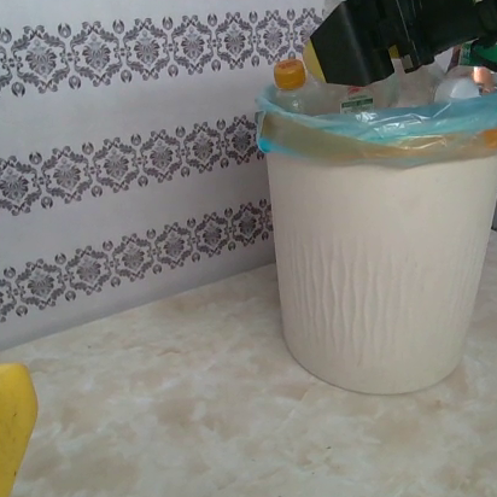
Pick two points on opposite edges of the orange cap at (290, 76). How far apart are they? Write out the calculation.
Real size ≈ 2.9 cm
Opposite edges: (290, 59), (290, 89)
Size in the image = 89 - 59 = 30 px
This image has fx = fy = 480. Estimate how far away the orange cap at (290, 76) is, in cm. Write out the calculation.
Depth = focal length · real size / size in the image = 480 · 2.9 / 30 = 46.4 cm
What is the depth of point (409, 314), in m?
0.447
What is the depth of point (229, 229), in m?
0.719
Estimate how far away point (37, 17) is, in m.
0.503
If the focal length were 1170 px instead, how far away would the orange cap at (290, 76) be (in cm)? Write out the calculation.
Depth = focal length · real size / size in the image = 1170 · 2.9 / 30 = 113.1 cm
